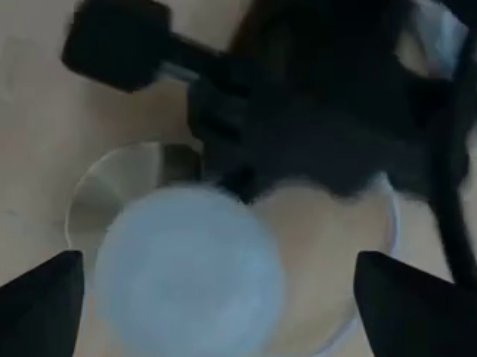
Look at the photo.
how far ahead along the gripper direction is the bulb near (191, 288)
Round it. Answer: About 0.03 m.
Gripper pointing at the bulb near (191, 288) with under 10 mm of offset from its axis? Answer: No.
